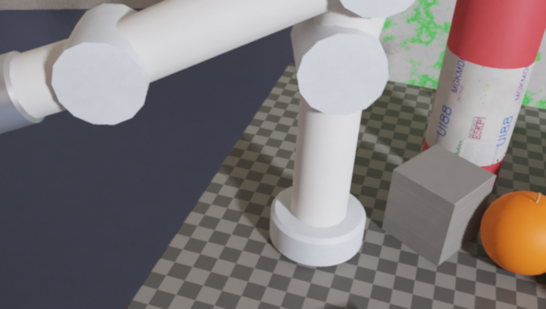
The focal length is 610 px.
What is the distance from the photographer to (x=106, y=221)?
6.594 ft

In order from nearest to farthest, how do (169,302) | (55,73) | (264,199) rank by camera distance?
(55,73) < (169,302) < (264,199)

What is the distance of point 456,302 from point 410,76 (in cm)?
68.0

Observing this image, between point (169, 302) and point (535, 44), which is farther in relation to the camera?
point (535, 44)

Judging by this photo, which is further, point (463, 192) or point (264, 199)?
point (264, 199)

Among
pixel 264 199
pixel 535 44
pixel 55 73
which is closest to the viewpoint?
pixel 55 73

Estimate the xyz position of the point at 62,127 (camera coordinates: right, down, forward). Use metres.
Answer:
(-0.850, -0.108, 2.460)

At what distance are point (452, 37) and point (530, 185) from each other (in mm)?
210

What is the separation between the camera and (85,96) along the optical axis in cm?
46.2

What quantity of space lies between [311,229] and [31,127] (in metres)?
2.144

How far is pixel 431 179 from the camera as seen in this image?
56.5 centimetres

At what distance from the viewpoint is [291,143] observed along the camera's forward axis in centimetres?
74.2

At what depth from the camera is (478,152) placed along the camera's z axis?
642mm

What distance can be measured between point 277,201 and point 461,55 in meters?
0.231

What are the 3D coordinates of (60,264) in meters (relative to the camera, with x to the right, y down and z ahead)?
(-0.642, 0.331, 1.843)

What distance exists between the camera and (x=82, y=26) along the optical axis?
1.542 feet

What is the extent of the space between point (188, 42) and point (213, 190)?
24.0 cm

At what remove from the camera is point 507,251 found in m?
0.546

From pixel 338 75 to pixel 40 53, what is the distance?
0.761 feet

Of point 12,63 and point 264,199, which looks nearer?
point 12,63

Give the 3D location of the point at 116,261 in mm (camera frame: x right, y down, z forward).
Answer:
(-479, 326, 1865)

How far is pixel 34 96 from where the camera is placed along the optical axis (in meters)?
0.474

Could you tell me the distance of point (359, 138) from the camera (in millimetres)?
759
